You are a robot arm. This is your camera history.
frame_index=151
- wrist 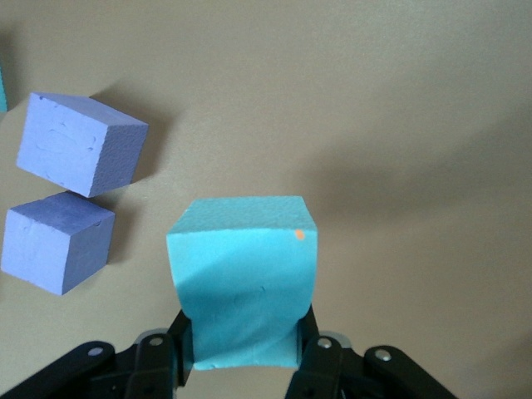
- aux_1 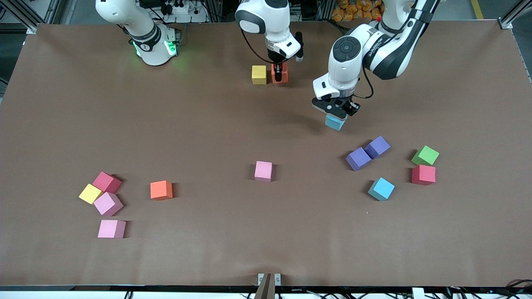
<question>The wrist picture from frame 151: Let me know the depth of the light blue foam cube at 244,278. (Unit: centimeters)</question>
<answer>12.6</answer>
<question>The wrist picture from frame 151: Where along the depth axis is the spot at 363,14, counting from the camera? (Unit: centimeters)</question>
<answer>23.6</answer>
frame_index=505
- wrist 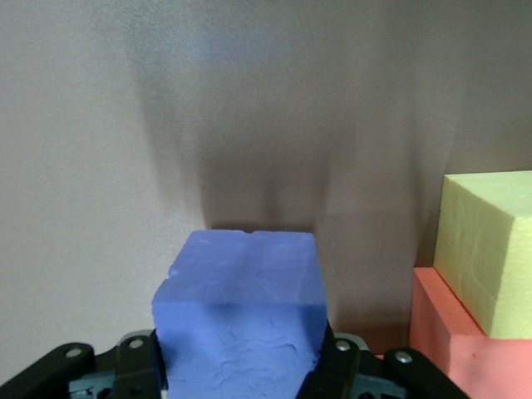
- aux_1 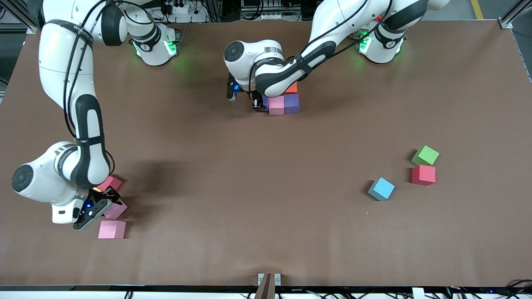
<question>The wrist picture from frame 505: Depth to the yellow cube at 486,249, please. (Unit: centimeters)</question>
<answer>14.4</answer>
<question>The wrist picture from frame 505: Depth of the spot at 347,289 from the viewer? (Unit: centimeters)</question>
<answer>20.8</answer>
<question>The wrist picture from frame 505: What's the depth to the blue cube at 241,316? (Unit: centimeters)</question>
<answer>10.7</answer>
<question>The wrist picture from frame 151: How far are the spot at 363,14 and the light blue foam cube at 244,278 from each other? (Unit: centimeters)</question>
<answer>21.6</answer>
